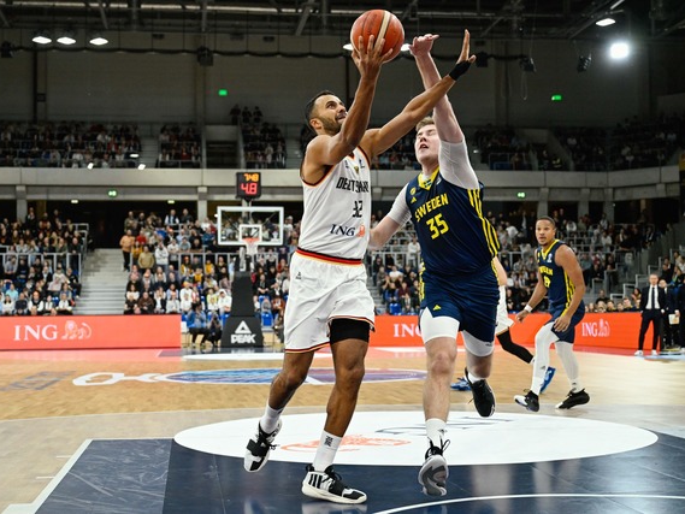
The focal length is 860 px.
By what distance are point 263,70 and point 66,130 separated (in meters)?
8.58

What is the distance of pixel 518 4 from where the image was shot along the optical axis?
97.7 feet

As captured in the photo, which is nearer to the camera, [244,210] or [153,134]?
[244,210]

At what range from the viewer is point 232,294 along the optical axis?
67.6ft

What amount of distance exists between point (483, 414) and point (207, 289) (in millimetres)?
19581

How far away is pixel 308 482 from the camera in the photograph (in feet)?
15.4

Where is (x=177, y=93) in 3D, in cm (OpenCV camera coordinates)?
(-704, -699, 3683)

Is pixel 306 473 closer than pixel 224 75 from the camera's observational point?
Yes

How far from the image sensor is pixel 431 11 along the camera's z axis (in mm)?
31705

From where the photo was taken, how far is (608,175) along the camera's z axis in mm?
35218

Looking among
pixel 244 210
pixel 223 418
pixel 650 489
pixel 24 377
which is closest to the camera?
pixel 650 489

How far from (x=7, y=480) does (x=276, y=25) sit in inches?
1222

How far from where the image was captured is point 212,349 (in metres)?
20.8

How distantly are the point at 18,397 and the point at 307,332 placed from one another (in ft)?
23.0

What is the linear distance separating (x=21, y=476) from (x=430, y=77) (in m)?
3.61

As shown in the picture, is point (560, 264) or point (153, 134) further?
point (153, 134)

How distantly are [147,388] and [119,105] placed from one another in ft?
89.1

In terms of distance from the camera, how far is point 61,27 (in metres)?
33.7

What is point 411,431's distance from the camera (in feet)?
22.9

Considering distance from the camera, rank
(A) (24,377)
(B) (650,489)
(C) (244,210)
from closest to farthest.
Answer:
(B) (650,489) → (A) (24,377) → (C) (244,210)

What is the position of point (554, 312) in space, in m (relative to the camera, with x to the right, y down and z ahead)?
(2.23, 0.58, 9.02)

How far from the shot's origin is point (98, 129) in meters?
35.4

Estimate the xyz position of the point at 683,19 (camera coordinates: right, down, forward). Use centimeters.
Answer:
(1275, -888, 3200)
